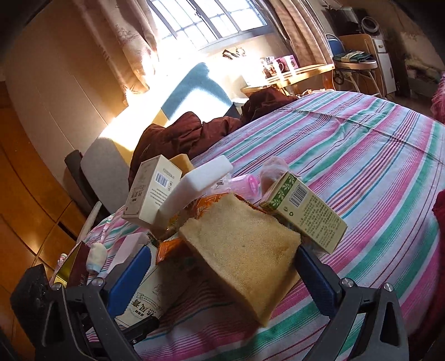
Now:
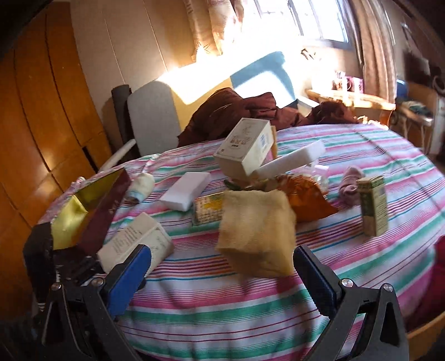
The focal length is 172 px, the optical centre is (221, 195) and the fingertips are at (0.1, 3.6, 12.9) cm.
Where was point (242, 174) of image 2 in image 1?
[151, 225]
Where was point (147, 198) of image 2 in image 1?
[103, 267]
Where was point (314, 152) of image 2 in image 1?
[201, 178]
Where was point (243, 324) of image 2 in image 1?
out of view
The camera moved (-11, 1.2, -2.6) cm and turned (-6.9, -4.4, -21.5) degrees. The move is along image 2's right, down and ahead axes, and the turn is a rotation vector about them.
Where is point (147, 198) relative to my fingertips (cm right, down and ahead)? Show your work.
Match in image 1: (103, 267)
Lens distortion: too large to triangulate
Estimated depth ≈ 34.4 cm
Right of the camera ≈ -16.0 cm
Down from the camera ≈ 0.8 cm
From the fingertips = (right, down, depth) - fingertips = (-16.0, 0.8, 34.4) - (0.1, 3.6, 12.9) = (-16.1, -2.8, 21.5) cm
If I closed now, would that point be between the fingertips? no
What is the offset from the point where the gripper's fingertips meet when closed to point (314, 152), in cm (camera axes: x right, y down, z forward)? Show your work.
Match in image 1: (201, 178)
Lens distortion: too large to triangulate
Estimated depth ≈ 17.8 cm
Right of the camera ≈ 11.0 cm
Down from the camera ≈ -5.1 cm
From the fingertips = (right, down, depth) - fingertips = (11.0, -5.1, 17.8) - (0.1, 3.6, 12.9) = (10.9, -8.7, 4.9) cm
If I closed now, would that point be between the fingertips? no
